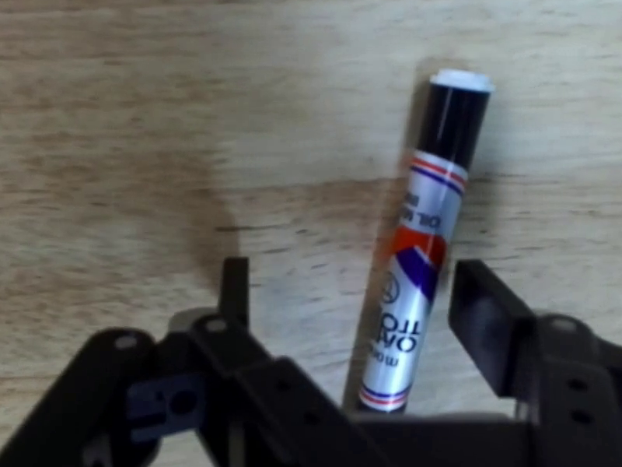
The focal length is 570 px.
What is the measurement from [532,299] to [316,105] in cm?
9.6

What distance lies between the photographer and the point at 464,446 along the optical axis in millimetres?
94

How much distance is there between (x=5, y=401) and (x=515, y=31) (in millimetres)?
189

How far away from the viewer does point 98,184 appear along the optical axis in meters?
0.158

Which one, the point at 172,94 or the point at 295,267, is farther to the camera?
the point at 295,267

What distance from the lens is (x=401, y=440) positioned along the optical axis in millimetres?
94

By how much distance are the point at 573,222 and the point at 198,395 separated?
0.429 feet

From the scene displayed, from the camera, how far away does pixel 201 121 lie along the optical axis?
0.517ft

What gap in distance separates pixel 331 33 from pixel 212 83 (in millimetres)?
35

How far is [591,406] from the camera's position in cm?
9.6

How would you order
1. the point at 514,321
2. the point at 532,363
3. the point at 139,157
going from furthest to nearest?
the point at 139,157 > the point at 514,321 > the point at 532,363

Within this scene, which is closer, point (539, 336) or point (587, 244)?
point (539, 336)

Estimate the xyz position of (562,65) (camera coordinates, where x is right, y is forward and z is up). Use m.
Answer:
(0.071, 0.170, 0.048)

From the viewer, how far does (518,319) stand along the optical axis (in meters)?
0.135

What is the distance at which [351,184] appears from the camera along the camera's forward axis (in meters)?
0.171

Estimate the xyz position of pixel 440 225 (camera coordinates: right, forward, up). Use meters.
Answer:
(0.035, 0.163, 0.002)

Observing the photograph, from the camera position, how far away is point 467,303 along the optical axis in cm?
16.2
